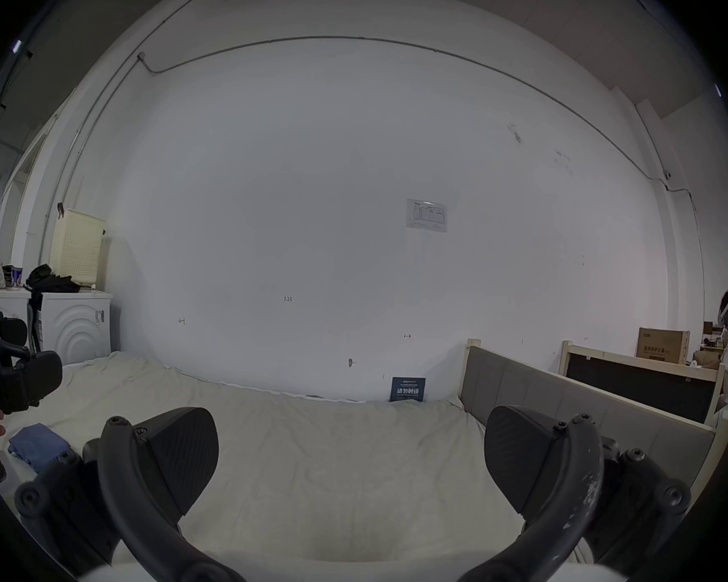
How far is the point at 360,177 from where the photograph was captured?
1178 mm

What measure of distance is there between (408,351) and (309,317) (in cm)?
52.3

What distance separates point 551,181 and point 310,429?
2.136 meters

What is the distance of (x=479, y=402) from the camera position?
862 millimetres

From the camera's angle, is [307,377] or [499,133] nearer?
[307,377]

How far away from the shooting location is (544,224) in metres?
1.272

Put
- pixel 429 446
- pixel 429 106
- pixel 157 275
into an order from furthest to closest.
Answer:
1. pixel 429 106
2. pixel 157 275
3. pixel 429 446

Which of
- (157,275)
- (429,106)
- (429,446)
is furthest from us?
(429,106)

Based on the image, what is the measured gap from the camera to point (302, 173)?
115.4 cm

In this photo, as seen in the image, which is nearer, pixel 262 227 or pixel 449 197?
pixel 262 227

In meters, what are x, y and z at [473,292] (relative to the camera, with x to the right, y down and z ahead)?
(0.592, 0.008, 1.202)

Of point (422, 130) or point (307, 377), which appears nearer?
point (307, 377)

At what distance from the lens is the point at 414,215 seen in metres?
1.194

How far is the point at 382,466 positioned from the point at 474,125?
6.220 ft

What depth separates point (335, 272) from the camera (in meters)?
1.152

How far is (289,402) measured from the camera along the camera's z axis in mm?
947

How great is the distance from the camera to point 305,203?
3.775ft

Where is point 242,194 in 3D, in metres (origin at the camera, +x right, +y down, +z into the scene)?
(-0.662, -0.531, 1.123)

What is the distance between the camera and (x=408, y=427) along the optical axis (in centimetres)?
81.5

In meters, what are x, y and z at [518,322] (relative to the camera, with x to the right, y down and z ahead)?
(0.913, 0.180, 1.217)

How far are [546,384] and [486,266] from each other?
0.802 m

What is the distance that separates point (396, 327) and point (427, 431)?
52.5 cm

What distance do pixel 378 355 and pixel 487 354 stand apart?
20.52 inches
